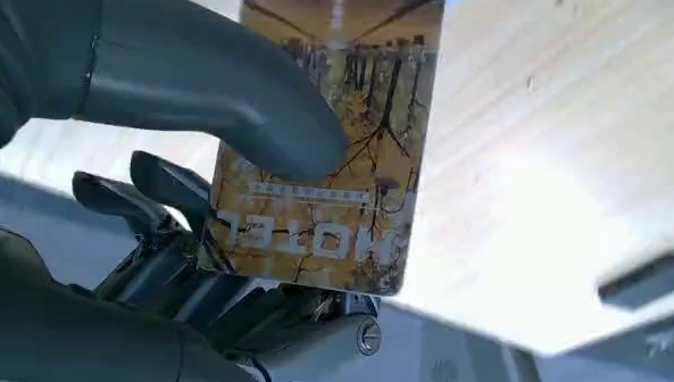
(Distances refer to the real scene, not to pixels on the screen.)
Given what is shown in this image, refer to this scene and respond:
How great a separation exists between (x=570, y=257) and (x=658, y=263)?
0.080m

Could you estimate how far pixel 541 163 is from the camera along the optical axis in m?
0.271

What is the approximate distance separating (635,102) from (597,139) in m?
0.026

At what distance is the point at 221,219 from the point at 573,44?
0.554ft

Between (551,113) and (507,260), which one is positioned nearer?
(551,113)

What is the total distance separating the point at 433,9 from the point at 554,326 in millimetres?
453

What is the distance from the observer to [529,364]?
1866mm

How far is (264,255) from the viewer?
0.394 feet

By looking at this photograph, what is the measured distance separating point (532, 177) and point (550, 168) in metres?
0.011

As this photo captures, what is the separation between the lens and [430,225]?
30.6cm

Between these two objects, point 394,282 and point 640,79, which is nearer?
point 394,282

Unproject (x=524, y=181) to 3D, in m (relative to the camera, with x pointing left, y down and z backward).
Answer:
(-0.107, -0.005, -0.282)

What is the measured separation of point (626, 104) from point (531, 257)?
151mm

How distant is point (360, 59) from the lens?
0.396 feet

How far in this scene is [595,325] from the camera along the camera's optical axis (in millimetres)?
497

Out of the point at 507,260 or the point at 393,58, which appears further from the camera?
the point at 507,260

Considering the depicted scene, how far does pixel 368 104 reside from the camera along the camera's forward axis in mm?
119

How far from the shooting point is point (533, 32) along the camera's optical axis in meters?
0.203

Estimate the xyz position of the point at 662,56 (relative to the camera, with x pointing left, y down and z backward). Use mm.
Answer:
(-144, -59, -220)

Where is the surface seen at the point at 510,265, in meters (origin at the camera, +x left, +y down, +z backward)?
(-0.132, 0.057, -0.370)

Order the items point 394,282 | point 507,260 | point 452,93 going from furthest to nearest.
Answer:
point 507,260, point 452,93, point 394,282

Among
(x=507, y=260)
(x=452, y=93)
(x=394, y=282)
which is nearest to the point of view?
(x=394, y=282)

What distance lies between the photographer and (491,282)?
388 mm
